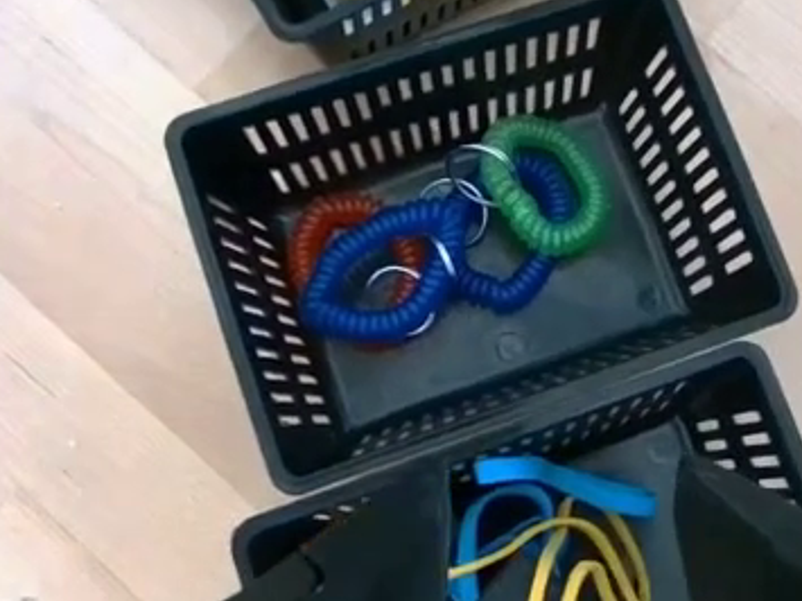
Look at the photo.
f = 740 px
After going 37 centimetres forward, am I still short of the black basket at pixel (x=588, y=62)? No
Does the black basket at pixel (x=588, y=62) lie left or right of the jaws? right
